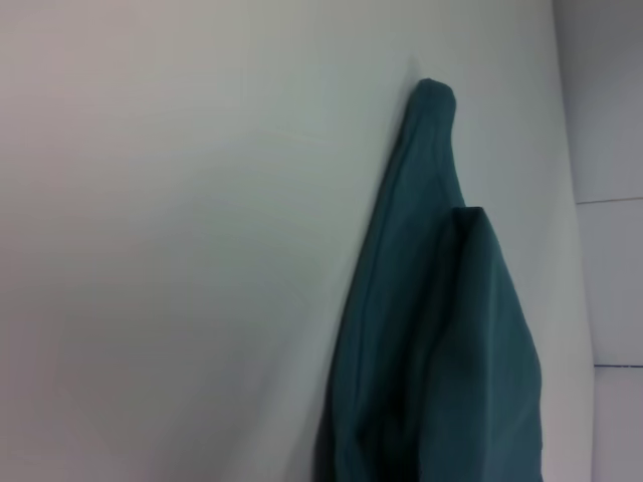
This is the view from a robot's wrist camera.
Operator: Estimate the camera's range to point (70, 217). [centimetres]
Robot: 10.2 centimetres
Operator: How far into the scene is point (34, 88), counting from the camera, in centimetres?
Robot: 9.7 centimetres
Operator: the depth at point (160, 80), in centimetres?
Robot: 12.4 centimetres
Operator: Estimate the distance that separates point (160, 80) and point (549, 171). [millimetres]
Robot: 666 millimetres
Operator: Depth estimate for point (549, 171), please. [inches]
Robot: 28.2 inches
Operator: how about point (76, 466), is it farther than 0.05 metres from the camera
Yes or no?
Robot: yes
